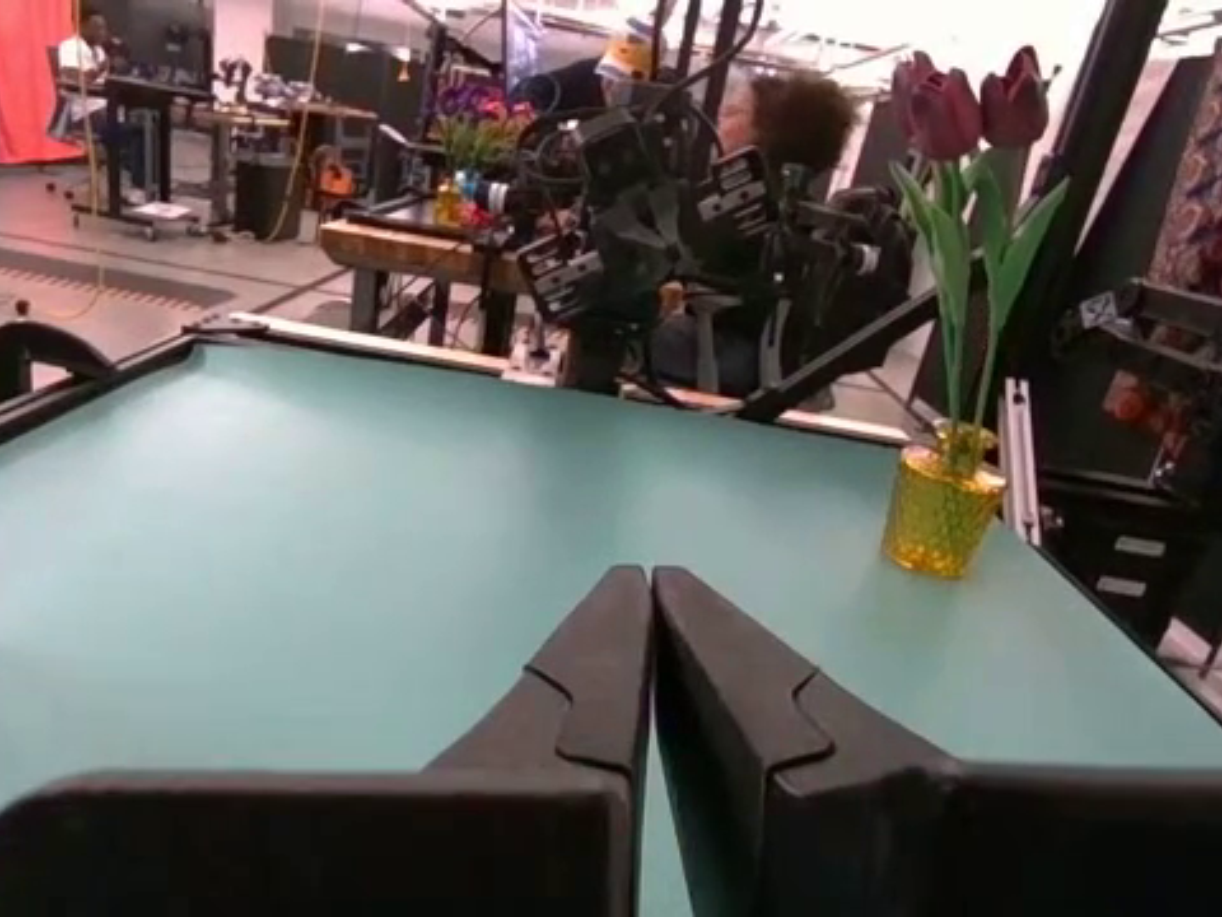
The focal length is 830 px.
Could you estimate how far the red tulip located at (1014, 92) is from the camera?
43.7 centimeters
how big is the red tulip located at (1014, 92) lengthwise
4.4 centimeters
